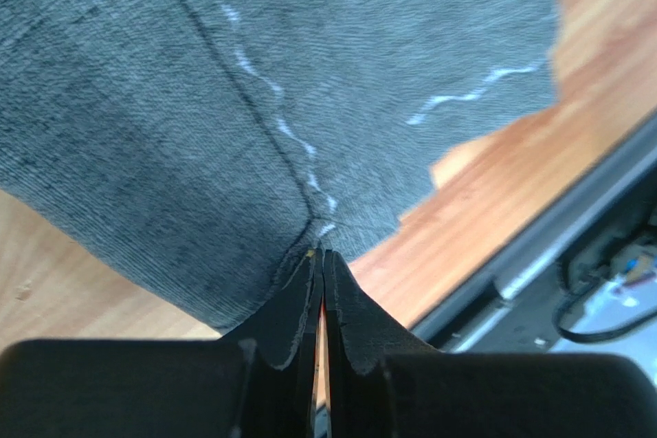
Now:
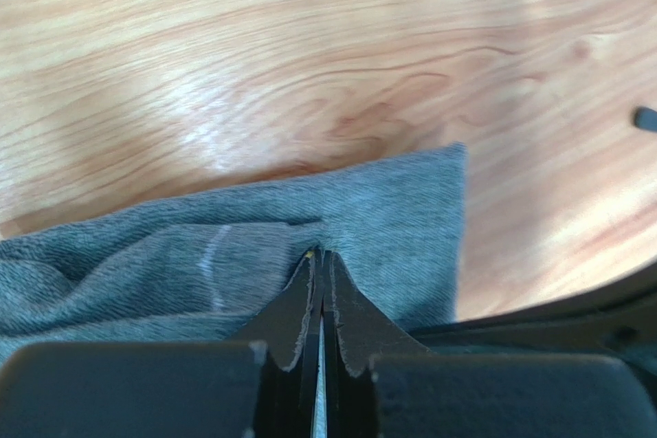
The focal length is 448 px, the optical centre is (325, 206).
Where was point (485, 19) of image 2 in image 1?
out of view
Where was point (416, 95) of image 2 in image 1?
out of view
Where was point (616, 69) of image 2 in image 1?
out of view
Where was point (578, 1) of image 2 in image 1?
out of view
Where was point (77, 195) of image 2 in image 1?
out of view
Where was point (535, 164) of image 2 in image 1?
out of view
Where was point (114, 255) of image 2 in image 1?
out of view
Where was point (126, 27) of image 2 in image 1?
out of view
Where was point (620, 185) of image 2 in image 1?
out of view
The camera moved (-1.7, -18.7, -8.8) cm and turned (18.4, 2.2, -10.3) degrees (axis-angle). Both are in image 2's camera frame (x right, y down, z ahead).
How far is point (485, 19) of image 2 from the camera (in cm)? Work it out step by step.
Match in image 1: out of view, so can't triangulate
Depth ≈ 17.2 cm
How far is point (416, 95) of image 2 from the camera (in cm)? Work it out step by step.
Match in image 1: out of view, so can't triangulate
Depth ≈ 16.6 cm
